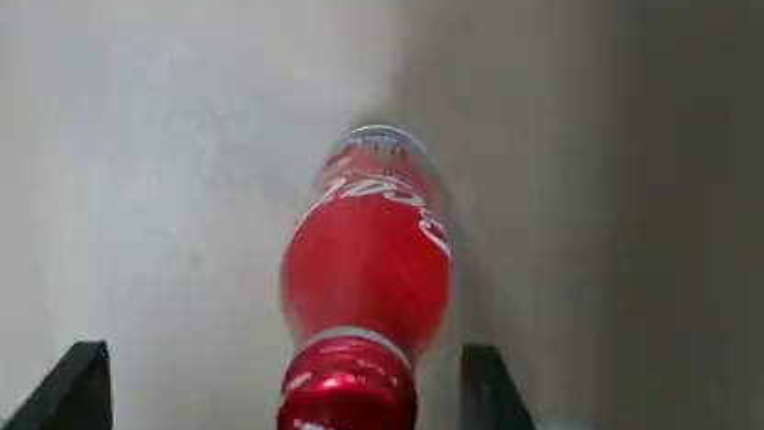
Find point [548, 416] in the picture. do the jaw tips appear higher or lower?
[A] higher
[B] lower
[A] higher
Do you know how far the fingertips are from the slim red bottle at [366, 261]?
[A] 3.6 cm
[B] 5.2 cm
[A] 3.6 cm
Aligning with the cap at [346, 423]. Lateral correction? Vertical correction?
1.2 cm right, 0.3 cm down
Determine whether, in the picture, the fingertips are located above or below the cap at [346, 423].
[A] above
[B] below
[A] above
